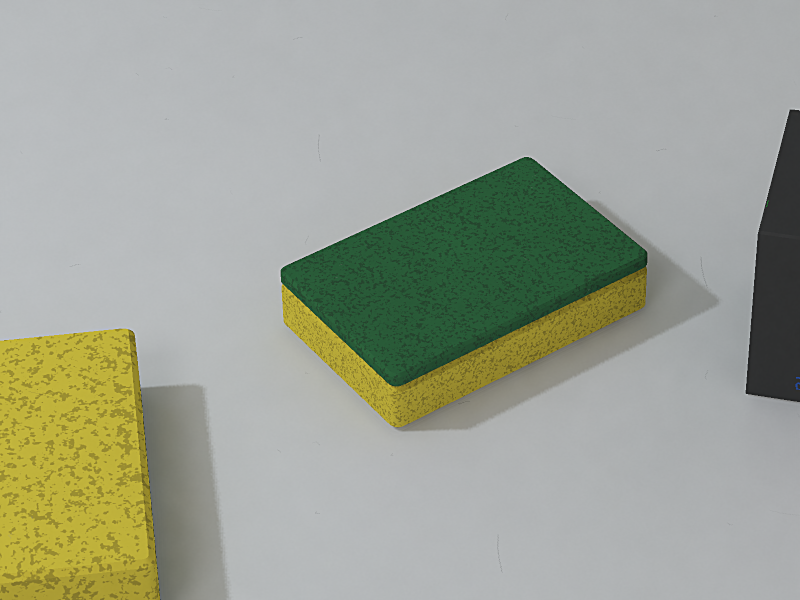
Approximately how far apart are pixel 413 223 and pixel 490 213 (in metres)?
0.028

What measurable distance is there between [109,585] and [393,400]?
12.7 centimetres

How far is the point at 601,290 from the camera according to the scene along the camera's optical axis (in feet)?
3.300

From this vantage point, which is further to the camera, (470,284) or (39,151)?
(39,151)

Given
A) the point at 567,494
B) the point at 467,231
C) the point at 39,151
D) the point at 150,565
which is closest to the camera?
the point at 150,565

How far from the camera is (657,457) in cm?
96.8

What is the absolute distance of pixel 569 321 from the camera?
1003mm

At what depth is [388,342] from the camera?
97.7 centimetres

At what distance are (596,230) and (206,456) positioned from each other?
16.2 centimetres

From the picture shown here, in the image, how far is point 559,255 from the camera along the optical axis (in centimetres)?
101.0

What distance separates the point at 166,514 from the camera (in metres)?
0.952

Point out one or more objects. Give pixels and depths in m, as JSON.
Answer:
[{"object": "sponge", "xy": [463, 290], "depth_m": 0.997}]

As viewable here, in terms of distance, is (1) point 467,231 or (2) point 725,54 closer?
(1) point 467,231

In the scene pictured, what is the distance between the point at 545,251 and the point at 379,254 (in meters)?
0.058

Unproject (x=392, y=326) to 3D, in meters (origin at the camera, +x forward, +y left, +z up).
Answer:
(0.983, 0.003, -0.009)

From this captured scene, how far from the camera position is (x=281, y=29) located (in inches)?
45.76

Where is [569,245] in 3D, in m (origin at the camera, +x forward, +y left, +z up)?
(1.014, -0.060, 0.019)

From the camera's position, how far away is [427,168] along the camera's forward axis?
1091 mm
